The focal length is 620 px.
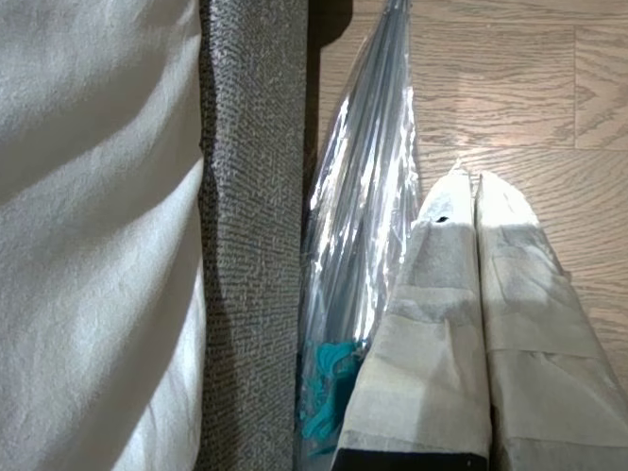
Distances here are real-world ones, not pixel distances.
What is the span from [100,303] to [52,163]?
0.174ft

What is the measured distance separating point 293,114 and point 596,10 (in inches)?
14.13

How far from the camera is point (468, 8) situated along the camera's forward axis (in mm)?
624

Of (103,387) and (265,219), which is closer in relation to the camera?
(103,387)

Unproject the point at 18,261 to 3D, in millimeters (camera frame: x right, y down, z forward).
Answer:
(-85, 7, 191)

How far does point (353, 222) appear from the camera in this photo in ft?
1.913

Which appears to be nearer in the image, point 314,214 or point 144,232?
point 144,232

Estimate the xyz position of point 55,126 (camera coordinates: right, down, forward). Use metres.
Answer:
(-0.079, -0.034, 0.201)

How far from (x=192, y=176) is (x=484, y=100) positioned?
41.0cm

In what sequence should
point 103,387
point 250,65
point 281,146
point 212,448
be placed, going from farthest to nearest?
point 281,146
point 250,65
point 212,448
point 103,387

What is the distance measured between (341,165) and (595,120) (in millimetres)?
268

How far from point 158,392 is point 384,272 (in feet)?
1.046

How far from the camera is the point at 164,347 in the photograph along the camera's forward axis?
26.8cm

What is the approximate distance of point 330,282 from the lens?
0.566m

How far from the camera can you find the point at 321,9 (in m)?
0.649

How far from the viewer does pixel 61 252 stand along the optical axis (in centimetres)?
21.0

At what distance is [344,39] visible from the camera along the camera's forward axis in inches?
25.35

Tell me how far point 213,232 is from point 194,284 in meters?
0.043

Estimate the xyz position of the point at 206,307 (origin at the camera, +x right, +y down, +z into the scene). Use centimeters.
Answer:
(-5.4, 3.6, 32.4)

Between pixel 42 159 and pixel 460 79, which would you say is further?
pixel 460 79

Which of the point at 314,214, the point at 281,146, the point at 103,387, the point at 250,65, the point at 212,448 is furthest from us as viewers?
the point at 314,214

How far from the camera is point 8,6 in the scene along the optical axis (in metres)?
0.182

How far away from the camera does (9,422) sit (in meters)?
0.187
